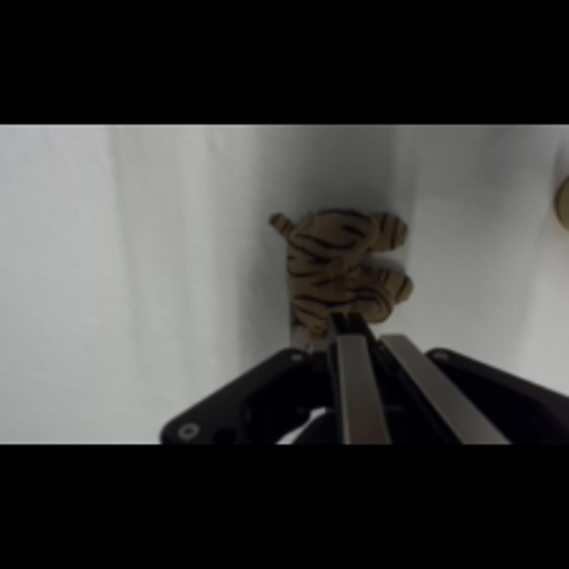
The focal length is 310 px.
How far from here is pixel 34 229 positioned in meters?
0.26

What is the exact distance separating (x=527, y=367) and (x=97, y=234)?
39.3 centimetres

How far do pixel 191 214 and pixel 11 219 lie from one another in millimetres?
156

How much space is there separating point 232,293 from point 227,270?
0.068 feet

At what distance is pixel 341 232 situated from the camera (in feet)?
0.65

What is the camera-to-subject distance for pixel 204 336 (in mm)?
282

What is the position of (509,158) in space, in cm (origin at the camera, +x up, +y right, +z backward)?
(9.8, 16.8, -23.1)

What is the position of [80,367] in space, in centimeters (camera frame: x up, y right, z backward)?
(-7.6, -19.9, -29.7)

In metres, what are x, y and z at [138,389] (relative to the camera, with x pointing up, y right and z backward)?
(-0.100, -0.144, -0.301)

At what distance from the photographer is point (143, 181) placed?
0.25 meters

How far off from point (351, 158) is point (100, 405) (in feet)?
1.08

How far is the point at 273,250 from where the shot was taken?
25.7 cm

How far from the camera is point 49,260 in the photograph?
270 millimetres

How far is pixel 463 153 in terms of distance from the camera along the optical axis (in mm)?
231

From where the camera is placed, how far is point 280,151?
237mm

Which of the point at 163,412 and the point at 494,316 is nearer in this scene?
the point at 494,316

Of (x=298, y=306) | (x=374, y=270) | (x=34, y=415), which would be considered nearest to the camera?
(x=298, y=306)

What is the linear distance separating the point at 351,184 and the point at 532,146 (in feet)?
0.44

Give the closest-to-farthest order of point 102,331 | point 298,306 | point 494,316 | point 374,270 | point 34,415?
1. point 298,306
2. point 374,270
3. point 494,316
4. point 102,331
5. point 34,415

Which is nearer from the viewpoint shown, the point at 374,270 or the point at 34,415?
the point at 374,270

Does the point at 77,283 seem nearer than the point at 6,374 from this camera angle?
Yes

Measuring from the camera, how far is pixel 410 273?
0.26m

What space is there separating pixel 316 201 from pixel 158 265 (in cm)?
14.4
